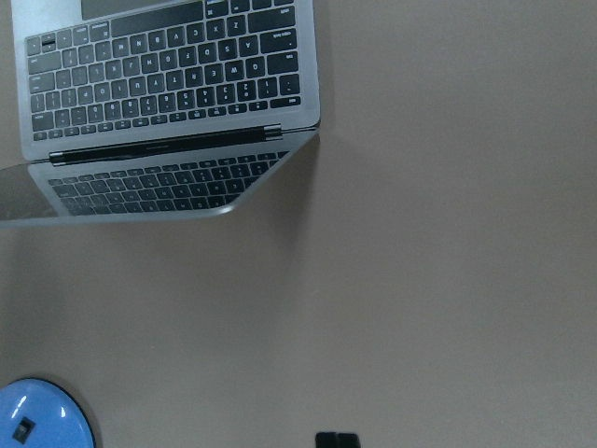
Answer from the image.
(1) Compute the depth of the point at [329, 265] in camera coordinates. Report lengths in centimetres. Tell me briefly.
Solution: The point at [329, 265] is at a depth of 36.4 cm.
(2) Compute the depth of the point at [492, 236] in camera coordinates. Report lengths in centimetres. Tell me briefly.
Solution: The point at [492, 236] is at a depth of 33.1 cm.
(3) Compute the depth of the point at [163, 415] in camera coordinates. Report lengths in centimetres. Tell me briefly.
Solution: The point at [163, 415] is at a depth of 41.0 cm.
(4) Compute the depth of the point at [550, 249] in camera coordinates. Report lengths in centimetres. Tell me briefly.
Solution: The point at [550, 249] is at a depth of 32.1 cm.
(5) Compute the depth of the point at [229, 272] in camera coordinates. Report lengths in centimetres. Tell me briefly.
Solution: The point at [229, 272] is at a depth of 38.7 cm.
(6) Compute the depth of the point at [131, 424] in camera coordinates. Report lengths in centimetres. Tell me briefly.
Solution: The point at [131, 424] is at a depth of 41.9 cm.
